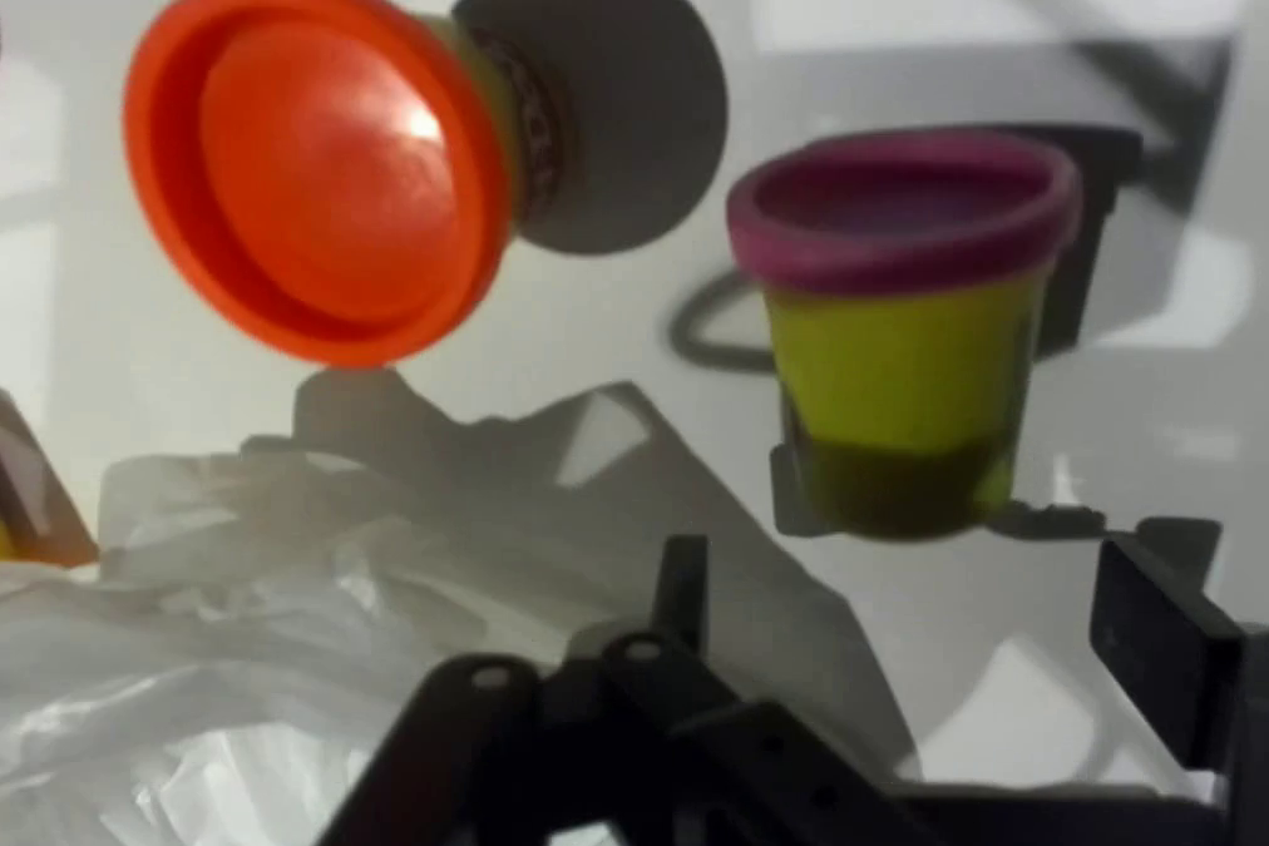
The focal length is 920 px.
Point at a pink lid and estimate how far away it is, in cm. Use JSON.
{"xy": [902, 211], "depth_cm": 13.5}
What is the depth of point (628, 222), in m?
0.171
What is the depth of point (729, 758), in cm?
9.1
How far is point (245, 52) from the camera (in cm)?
11.7
